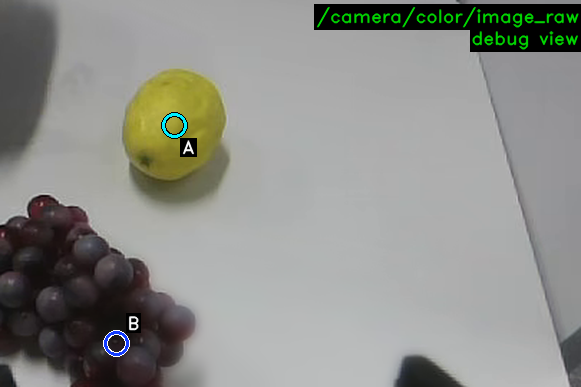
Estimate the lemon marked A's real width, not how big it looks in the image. 5.8 centimetres.
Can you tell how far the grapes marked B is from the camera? 31.6 centimetres.
